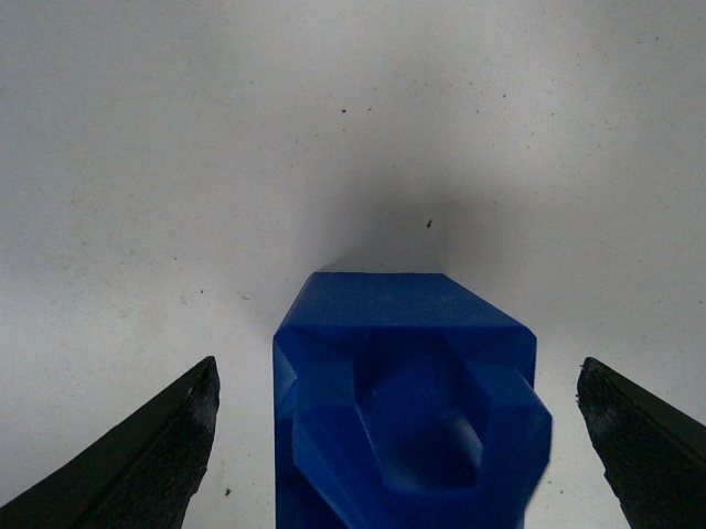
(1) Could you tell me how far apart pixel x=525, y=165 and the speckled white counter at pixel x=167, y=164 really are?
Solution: 11.4cm
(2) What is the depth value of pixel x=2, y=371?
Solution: 14.4cm
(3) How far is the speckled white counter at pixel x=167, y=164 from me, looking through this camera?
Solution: 13.7cm
